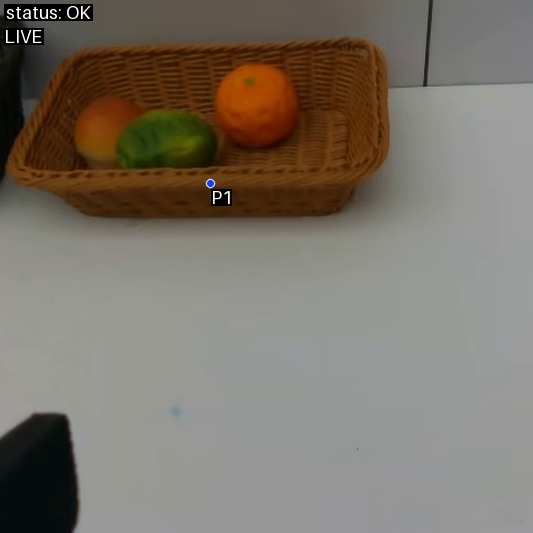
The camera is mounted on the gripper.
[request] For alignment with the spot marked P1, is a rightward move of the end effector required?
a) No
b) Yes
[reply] a)
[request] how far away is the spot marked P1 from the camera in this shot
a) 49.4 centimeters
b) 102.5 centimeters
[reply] a)
